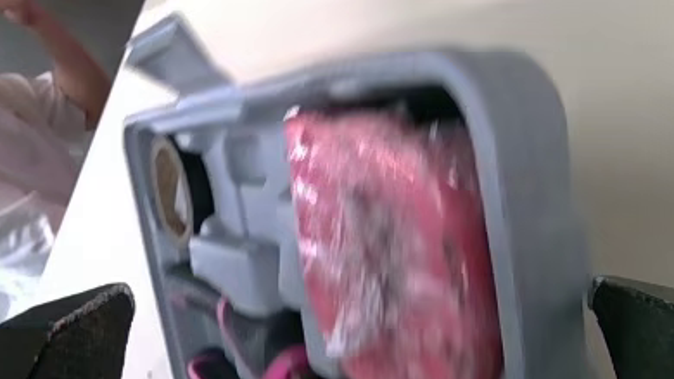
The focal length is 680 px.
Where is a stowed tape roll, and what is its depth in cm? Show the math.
Position in the image: (178, 177)
Edge pixels: (173, 145), (190, 238)
Size in pixels = sqrt((190 - 173)^2 + (238 - 145)^2) = 95 px
True size: about 3.0 cm
Depth = focal length * true size / size in pixels = 680 * 3.0 / 95 = 21.5 cm
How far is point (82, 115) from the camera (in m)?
0.972
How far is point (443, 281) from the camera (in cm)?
9.4
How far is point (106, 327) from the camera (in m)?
0.091
